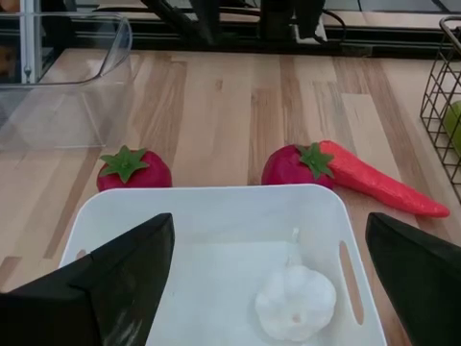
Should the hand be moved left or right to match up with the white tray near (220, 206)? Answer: Left.
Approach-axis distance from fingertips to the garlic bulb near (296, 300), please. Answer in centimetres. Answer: Roughly 7.5 centimetres.
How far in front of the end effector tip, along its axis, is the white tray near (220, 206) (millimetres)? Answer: Roughly 140 millimetres.
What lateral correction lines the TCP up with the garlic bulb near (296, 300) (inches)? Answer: Right: 1.1 inches.
